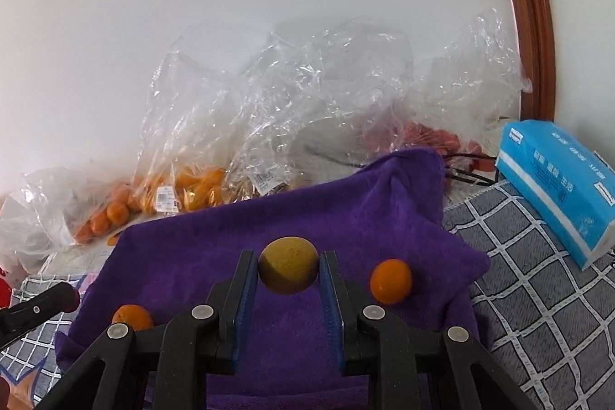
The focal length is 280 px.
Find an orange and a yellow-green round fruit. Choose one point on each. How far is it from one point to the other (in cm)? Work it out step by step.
Orange: pixel (391, 281), depth ≈ 17.7 cm
Yellow-green round fruit: pixel (289, 270), depth ≈ 11.6 cm
Gap in the image plane ≈ 7.6 cm
Depth gap = 17.7 - 11.6 = 6.1 cm
Distance = √(gap in the image plane² + depth gap²) = √(7.6² + 6.1²) = 9.7 cm
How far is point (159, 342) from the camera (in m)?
0.068
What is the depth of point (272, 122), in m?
0.311
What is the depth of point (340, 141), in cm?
30.2
